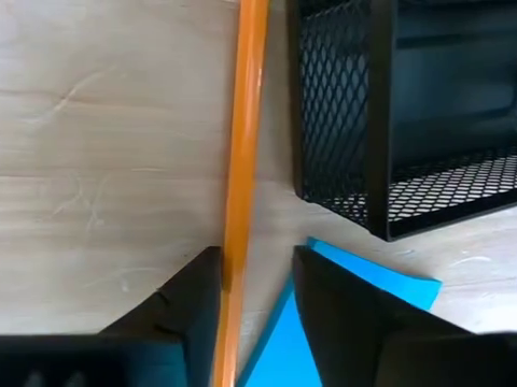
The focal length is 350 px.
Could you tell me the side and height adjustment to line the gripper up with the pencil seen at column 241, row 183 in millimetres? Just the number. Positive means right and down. -4, -26
